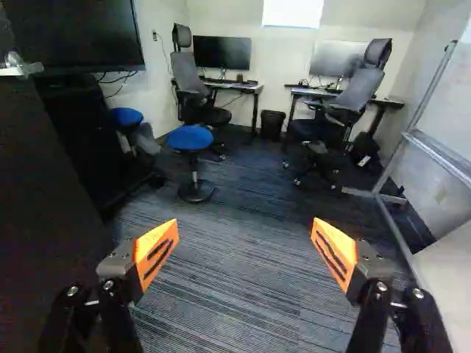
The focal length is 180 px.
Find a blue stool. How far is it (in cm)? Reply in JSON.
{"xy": [188, 139], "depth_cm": 124.7}
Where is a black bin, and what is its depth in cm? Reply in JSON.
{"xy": [272, 119], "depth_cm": 268.5}
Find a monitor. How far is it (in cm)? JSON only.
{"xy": [229, 53], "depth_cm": 241.3}
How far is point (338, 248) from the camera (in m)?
0.13
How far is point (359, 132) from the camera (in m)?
2.58
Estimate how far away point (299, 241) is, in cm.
124.2
